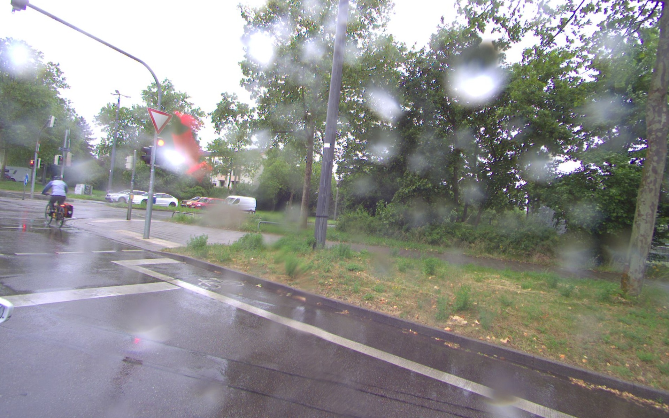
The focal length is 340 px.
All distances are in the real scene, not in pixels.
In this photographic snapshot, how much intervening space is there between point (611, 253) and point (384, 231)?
30.8ft

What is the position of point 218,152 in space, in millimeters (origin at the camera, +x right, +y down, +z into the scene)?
(-16375, -8857, 47973)

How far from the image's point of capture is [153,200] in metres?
32.1

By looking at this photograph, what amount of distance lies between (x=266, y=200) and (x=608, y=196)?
224ft

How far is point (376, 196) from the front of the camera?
95.9 ft

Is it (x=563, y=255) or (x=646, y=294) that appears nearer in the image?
(x=646, y=294)

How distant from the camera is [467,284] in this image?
725 centimetres

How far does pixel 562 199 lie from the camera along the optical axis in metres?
13.5

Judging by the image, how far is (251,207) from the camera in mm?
48399

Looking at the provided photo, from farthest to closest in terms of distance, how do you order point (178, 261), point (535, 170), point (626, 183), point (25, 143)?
point (25, 143), point (535, 170), point (626, 183), point (178, 261)

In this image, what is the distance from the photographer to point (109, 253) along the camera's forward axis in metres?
7.97

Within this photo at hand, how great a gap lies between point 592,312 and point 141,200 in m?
33.7

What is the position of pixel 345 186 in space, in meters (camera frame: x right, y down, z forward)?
(0.93, -2.94, 33.25)

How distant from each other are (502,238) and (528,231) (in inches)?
37.9

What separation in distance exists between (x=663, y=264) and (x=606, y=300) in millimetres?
8981

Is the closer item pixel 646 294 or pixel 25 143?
pixel 646 294

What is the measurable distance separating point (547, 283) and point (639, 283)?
1624 mm

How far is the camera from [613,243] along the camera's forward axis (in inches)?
526

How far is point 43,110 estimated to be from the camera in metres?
38.5

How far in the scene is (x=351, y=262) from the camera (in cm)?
860

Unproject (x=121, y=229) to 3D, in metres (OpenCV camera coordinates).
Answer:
(-8.00, 0.38, 12.83)

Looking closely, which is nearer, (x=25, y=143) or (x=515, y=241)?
(x=515, y=241)

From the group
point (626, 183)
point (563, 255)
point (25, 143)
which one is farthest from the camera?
point (25, 143)
